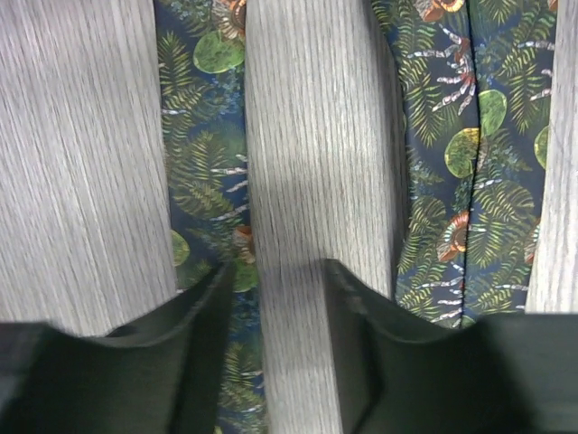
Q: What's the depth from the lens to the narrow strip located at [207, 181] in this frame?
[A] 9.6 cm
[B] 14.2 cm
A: [B] 14.2 cm
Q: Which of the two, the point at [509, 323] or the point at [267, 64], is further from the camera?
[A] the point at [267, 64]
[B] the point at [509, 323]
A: [A] the point at [267, 64]
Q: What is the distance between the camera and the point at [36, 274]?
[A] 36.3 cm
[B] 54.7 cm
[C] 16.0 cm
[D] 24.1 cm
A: [C] 16.0 cm
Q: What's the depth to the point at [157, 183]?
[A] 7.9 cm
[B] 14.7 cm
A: [B] 14.7 cm
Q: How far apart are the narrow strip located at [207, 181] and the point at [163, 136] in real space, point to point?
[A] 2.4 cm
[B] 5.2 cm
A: [A] 2.4 cm
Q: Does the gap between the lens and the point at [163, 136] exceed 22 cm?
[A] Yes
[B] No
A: [B] No
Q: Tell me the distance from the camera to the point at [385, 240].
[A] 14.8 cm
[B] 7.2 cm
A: [A] 14.8 cm
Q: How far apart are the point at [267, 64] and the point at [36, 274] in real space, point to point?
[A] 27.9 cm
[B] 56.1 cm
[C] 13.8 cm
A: [C] 13.8 cm
